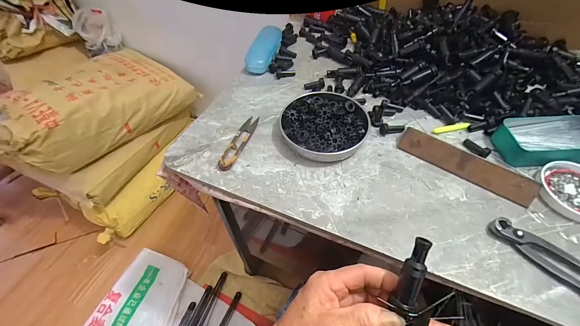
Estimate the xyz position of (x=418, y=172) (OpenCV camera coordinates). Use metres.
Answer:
(0.190, 0.015, 0.403)

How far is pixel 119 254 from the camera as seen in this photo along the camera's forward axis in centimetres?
116.1

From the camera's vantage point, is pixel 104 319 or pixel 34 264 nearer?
pixel 104 319

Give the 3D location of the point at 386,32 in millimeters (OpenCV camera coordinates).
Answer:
(208, -281, 587)

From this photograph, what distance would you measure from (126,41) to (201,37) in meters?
0.561

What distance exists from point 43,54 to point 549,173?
1687mm

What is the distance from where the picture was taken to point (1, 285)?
1087 millimetres

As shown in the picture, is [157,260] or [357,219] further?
[157,260]

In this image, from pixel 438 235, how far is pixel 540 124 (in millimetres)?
259

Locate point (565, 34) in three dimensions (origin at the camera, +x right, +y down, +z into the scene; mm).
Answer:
(616, -287, 610)

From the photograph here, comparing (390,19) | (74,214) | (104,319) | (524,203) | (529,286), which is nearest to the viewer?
(529,286)

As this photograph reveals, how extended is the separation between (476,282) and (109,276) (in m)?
1.287

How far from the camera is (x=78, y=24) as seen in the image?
1158 millimetres

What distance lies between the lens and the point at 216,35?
100.6 centimetres

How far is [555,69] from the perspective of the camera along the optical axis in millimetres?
517

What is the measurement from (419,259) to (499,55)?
494 millimetres

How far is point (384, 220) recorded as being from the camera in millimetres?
358

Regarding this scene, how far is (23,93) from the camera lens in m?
0.850

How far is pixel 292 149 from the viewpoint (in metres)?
0.433

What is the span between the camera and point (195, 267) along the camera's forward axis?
1094 millimetres

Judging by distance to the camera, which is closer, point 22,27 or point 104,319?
point 104,319

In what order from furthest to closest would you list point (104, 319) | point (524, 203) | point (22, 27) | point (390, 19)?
point (22, 27) > point (104, 319) > point (390, 19) > point (524, 203)

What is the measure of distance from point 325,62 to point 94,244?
48.01 inches
